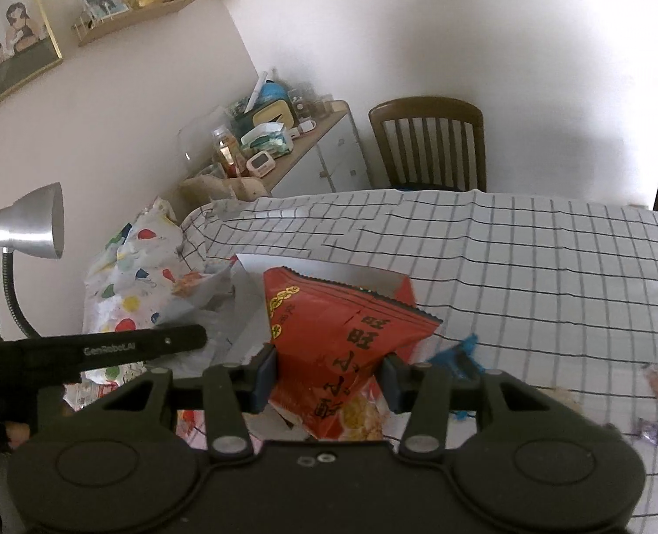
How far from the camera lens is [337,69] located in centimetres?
108.1

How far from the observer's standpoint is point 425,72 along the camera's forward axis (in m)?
0.962

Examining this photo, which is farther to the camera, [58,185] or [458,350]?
[58,185]

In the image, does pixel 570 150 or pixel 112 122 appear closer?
pixel 112 122

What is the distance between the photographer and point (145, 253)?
645 millimetres

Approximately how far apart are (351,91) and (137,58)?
2.604ft

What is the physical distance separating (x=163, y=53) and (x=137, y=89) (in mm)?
177

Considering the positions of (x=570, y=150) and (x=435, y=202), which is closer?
(x=435, y=202)

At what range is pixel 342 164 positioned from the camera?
3.790ft

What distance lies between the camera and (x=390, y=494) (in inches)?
1.68

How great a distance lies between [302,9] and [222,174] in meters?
0.753

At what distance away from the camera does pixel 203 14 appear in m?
0.892

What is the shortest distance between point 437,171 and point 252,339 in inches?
39.50

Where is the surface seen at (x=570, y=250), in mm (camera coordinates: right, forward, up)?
(370, 399, 28)

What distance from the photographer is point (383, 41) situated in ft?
3.052

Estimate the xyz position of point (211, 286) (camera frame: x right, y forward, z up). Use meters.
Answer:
(-0.093, 0.247, -0.016)

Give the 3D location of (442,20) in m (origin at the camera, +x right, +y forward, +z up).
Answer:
(0.372, 0.787, 0.808)

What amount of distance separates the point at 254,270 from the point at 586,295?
48.7 centimetres

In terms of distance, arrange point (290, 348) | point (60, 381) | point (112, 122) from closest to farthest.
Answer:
point (290, 348)
point (60, 381)
point (112, 122)

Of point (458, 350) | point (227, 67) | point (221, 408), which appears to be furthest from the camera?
point (227, 67)

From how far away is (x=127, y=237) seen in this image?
724mm

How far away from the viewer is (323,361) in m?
0.112

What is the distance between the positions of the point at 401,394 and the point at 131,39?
1156mm
